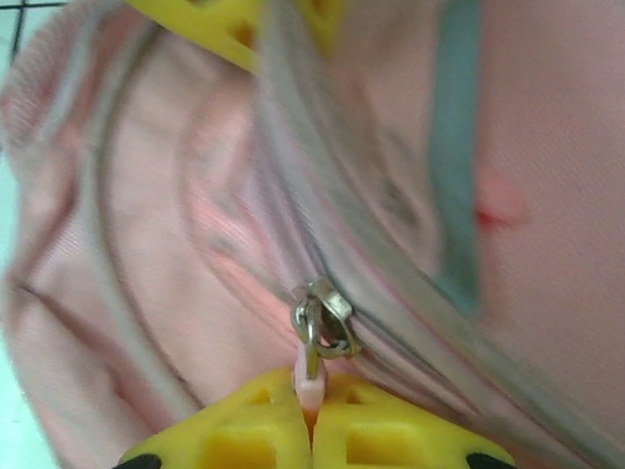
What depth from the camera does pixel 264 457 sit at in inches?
2.84

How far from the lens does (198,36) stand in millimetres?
93

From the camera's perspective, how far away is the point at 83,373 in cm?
11.1

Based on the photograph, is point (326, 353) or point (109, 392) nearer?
point (326, 353)

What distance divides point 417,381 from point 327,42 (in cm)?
7.0

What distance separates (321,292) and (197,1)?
5.9 cm

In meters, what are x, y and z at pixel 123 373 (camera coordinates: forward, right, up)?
(0.112, -0.044, -0.032)

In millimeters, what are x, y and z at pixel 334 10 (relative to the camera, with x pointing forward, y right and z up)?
(99, 5, 46)

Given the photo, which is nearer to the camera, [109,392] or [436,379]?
[436,379]

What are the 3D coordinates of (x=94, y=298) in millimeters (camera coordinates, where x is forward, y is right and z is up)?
(117, -53, -16)

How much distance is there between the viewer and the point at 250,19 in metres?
0.09

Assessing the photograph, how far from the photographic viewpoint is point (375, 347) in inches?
3.37

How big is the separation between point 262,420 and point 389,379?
0.090ft

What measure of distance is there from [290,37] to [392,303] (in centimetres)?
5.2

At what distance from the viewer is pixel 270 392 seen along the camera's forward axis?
0.273 ft

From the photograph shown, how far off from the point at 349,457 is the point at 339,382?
0.65 inches

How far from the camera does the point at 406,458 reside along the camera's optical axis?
0.07 m

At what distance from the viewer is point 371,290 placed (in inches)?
3.25

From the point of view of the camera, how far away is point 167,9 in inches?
3.49
